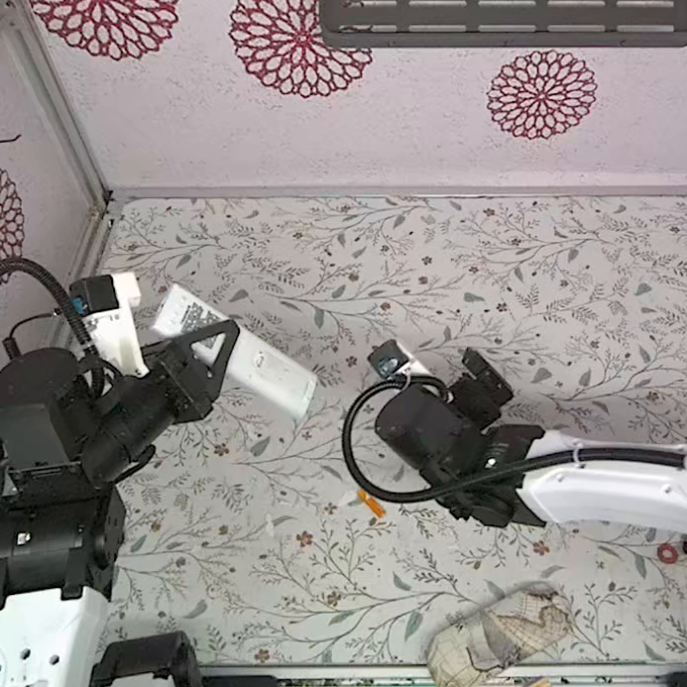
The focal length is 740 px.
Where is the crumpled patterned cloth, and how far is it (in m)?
(505, 629), 0.776 m
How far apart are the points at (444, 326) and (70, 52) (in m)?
0.67
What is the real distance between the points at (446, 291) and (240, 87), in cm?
44.1
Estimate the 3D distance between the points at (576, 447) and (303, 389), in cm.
27.7
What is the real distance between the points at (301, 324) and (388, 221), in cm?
23.5
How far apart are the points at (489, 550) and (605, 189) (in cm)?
66.7
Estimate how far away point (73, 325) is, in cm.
59.3
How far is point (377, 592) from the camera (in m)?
0.83
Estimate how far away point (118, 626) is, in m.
0.81
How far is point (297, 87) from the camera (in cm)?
112.7
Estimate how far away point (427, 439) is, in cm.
65.6
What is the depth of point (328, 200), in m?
1.23
